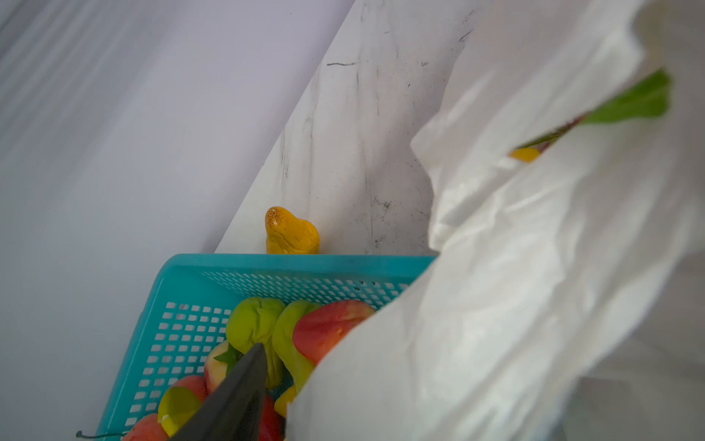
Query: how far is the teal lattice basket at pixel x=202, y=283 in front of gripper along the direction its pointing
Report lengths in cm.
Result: Still 18 cm.
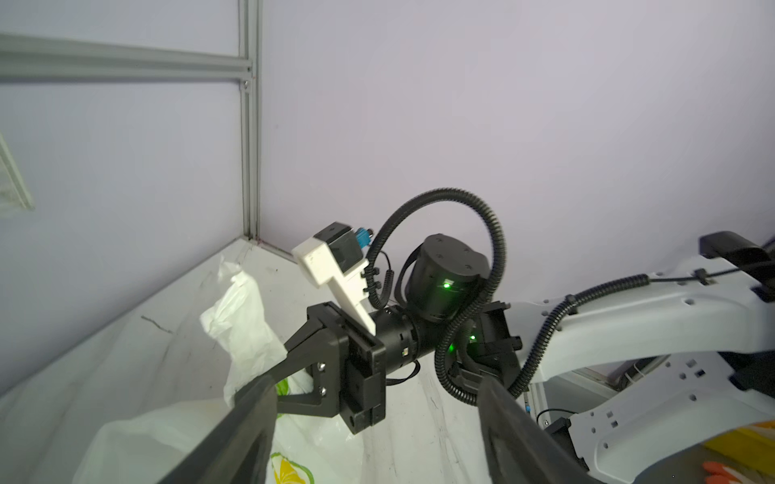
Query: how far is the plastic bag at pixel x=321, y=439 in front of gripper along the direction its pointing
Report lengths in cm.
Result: Still 8 cm.
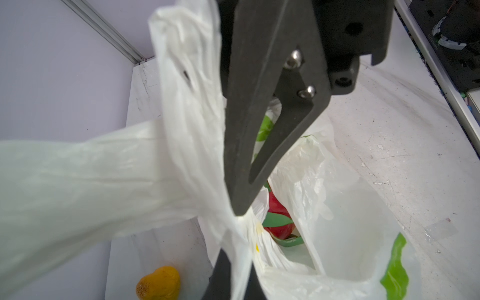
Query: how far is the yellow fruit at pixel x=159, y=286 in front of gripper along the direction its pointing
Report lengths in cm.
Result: Still 10 cm.
